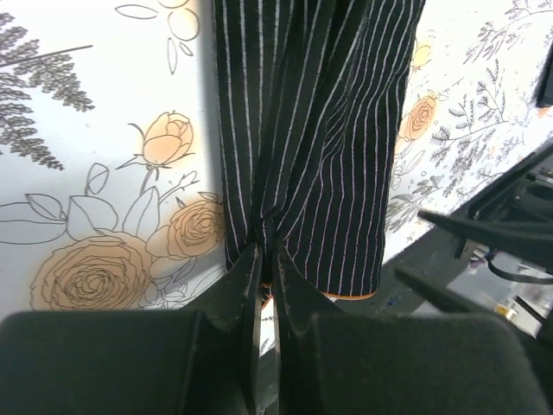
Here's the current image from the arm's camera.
Measured in 3D, the distance from the spot at pixel (215, 197) to the spot at pixel (328, 89) is 5.8 centimeters.
Comparing how far the spot at pixel (140, 151) and the spot at pixel (215, 197) are from the camera, the nearer is the spot at pixel (140, 151).
As the crow flies, the spot at pixel (257, 56) to the spot at pixel (310, 207) is 6.6 centimeters.
Between the spot at pixel (310, 207) and the spot at pixel (155, 40), the one more in the foreground is the spot at pixel (155, 40).
In the real scene, the spot at pixel (155, 40) and the spot at pixel (140, 151) are separated by 3.3 centimeters, point to point.
The camera is separated from the spot at pixel (256, 15) by 10.1 centimeters.
